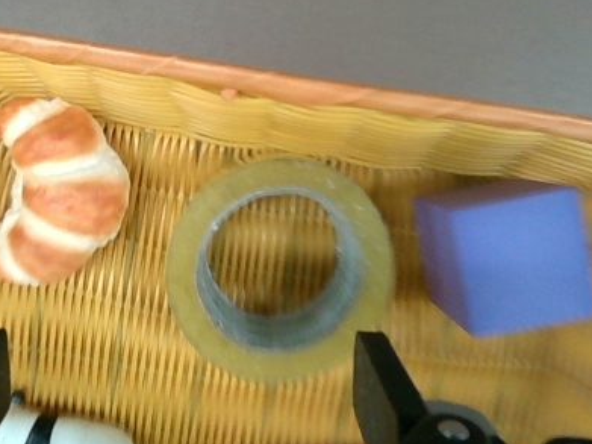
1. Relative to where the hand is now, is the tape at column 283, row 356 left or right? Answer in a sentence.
To reach the tape at column 283, row 356, the hand has to go right.
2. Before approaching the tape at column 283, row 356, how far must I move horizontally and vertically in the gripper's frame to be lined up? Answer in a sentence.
To line the gripper up with the tape at column 283, row 356 in its own frame, it should move 0.042 metres right and 0.052 metres down.
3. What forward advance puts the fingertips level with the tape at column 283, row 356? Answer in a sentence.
The along-axis distance from the fingertips to the tape at column 283, row 356 works out to 0.118 metres.
